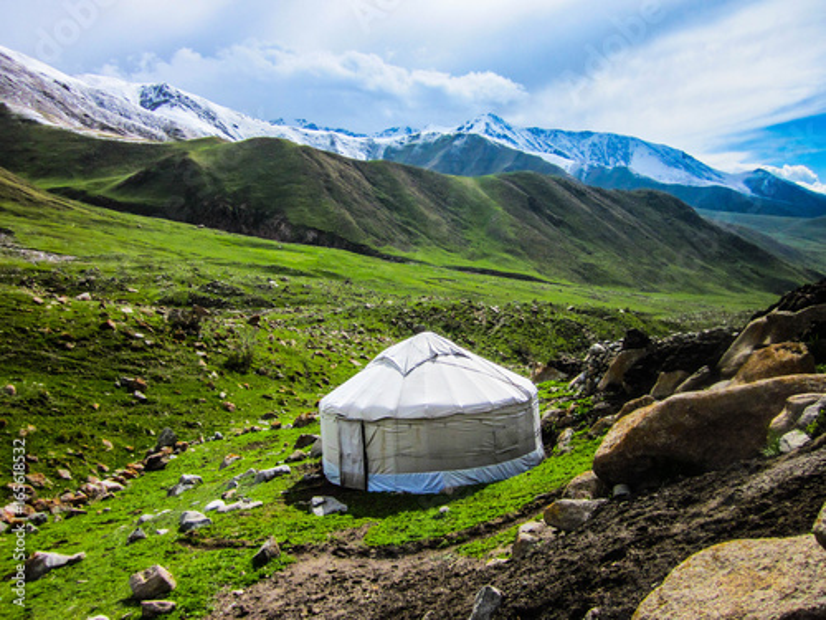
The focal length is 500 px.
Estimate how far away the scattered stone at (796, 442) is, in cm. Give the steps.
Edge pixels: (779, 451), (807, 434)
Physical size ≈ 38.9 cm
Apparent size = √((807 − 779)² + (451 − 434)²) = 33 px
Depth = focal length × physical size / apparent size = 500 × 38.9 / 33 = 589.4 cm
